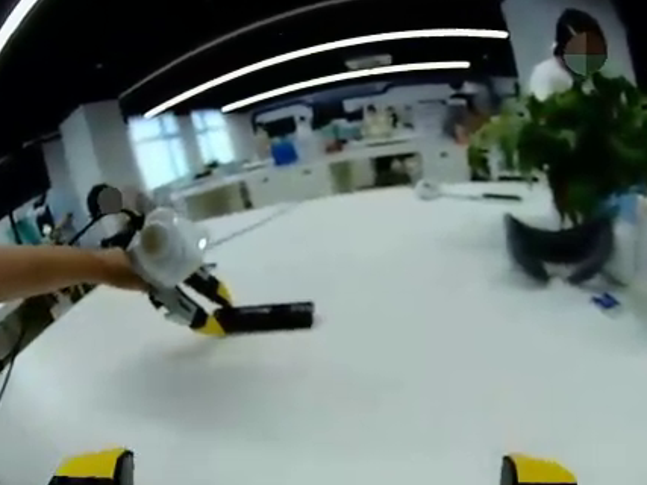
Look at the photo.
[request] Need depth of the remote at (x=268, y=316) from the camera. Answer in cm. Reply in plain English.
[reply] Its depth is about 40.4 centimetres.
[request] So which is further, the point at (x=573, y=440) or the point at (x=232, y=343)? Reply in plain English.
[reply] Looks like the point at (x=232, y=343).
[request] Range to the point at (x=158, y=322), in cm? Reply in plain English.
[reply] Looks like 49.8 centimetres.
[request] Let me know the depth of the point at (x=125, y=120). Answer in cm. Reply in plain English.
[reply] It's 335.5 centimetres away.
[request] distance from camera to the point at (x=512, y=484), in cm? Reply in plain English.
[reply] Close to 6.2 centimetres.
